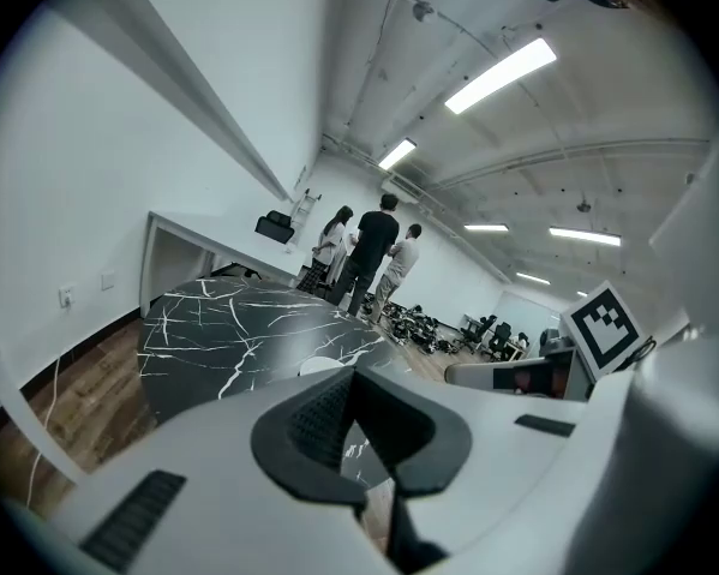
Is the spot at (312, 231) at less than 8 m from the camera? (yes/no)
yes
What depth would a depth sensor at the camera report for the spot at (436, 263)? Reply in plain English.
5.37 m, roughly.
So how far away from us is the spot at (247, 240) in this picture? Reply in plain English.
It's roughly 1.14 m from the lens.
